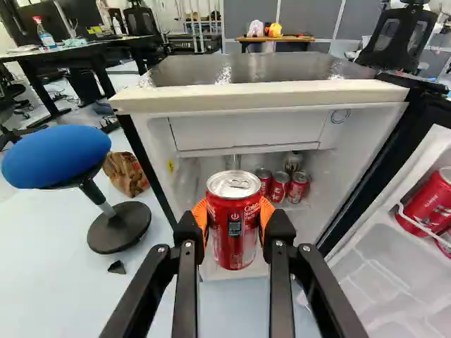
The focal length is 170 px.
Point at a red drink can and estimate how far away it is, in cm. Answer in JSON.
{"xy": [234, 195], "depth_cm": 14.6}
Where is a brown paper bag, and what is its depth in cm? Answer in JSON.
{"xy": [121, 167], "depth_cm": 104.6}
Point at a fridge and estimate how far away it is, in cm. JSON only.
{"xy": [371, 121], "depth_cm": 30.5}
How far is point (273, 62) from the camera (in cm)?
38.0
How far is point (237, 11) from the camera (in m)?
2.40
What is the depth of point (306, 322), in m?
0.64
